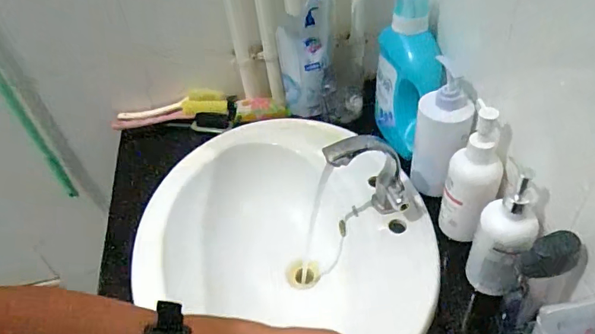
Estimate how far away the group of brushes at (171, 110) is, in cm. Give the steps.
Opposite edges: (114, 119), (227, 102)
Physical span ≈ 24.4 cm
Span in pixels = √((227 - 114)² + (119 - 102)²) = 114 px
Focal length ≈ 450 px
Distance = focal length · physical span / span in pixels = 450 · 24.4 / 114 = 96.3 cm
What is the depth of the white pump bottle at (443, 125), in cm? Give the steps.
Opposite edges: (460, 76), (416, 188)
Physical span ≈ 18.9 cm
Span in pixels = √((460 - 416)² + (188 - 76)²) = 120 px
Distance = focal length · physical span / span in pixels = 450 · 18.9 / 120 = 70.9 cm
